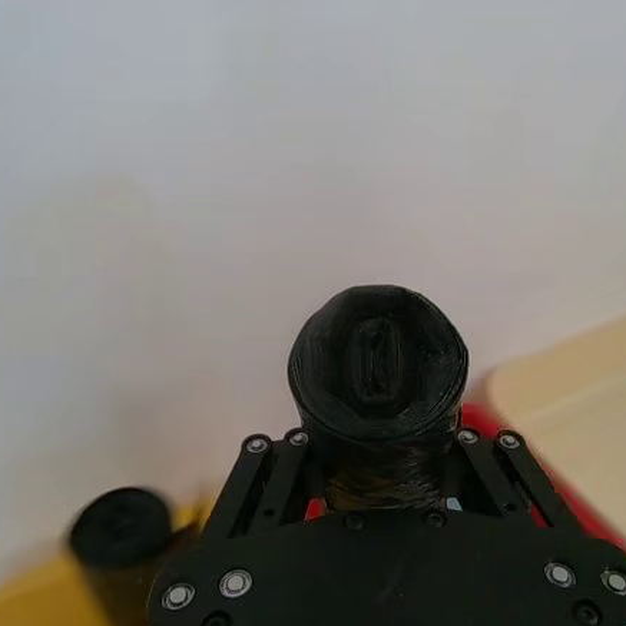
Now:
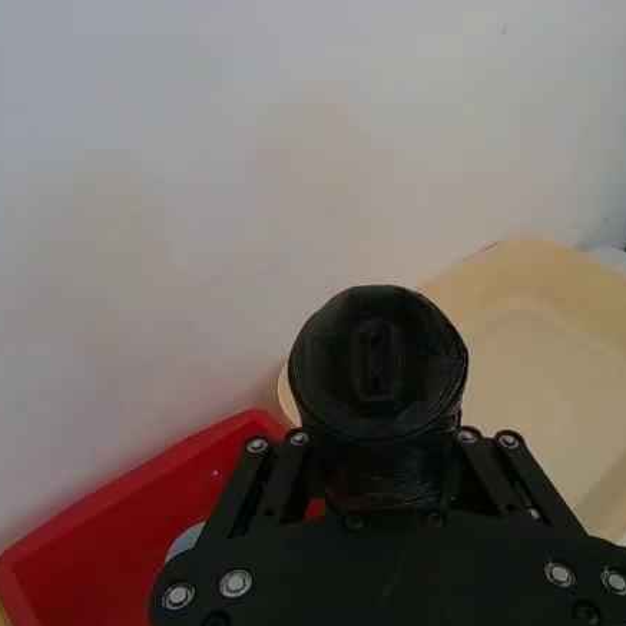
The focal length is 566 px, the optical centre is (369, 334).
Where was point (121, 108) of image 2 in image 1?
[492, 143]
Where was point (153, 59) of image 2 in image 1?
[521, 110]
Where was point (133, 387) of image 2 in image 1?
hidden
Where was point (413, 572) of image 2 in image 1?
on the gripper
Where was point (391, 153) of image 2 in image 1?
out of view
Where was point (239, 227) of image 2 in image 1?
[538, 244]
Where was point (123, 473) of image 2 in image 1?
hidden
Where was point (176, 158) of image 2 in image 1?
[514, 184]
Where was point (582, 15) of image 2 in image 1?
out of view
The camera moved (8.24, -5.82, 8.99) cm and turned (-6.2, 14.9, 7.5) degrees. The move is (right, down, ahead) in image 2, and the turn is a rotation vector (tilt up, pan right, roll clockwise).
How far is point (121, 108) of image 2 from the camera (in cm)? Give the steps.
Same point in image 1: (492, 143)
Lens distortion: small
With the camera's turn undone = (492, 143) rotated by (6.2, -14.9, -7.5) degrees = (315, 70)
Parallax in x = 315 - 121 = 194 px
Pixels from centre = 315 - 369 = -54 px
Depth = (focal length * move right - pixels from centre * move ahead) / parallax = (566 * 8.24 - (-54) * 8.99) / 194 = (4663.84 - (-485.46)) / 194 = 5149.3 / 194 = 26.5 cm
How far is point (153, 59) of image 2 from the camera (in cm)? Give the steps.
Same point in image 1: (521, 110)
Lens distortion: small
With the camera's turn undone = (521, 110) rotated by (6.2, -14.9, -7.5) degrees = (339, 34)
Parallax in x = 339 - 153 = 186 px
Pixels from centre = 339 - 369 = -30 px
Depth = (focal length * move right - pixels from centre * move ahead) / parallax = (566 * 8.24 - (-30) * 8.99) / 186 = (4663.84 - (-269.7)) / 186 = 4933.54 / 186 = 26.5 cm
